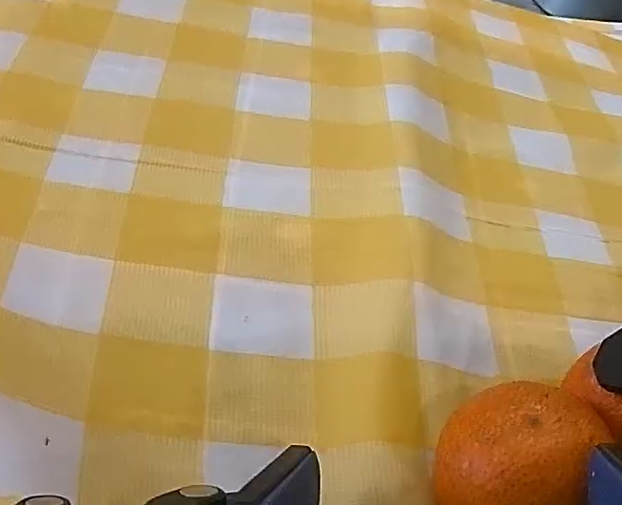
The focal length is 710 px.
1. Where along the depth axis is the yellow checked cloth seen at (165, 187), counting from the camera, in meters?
0.235 m
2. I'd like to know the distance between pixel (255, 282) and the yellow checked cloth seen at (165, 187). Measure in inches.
1.9 in
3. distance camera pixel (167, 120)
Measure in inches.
10.2 in
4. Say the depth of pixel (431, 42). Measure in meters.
0.337 m
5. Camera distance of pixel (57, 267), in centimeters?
20.2 cm
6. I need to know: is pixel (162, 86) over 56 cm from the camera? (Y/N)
N
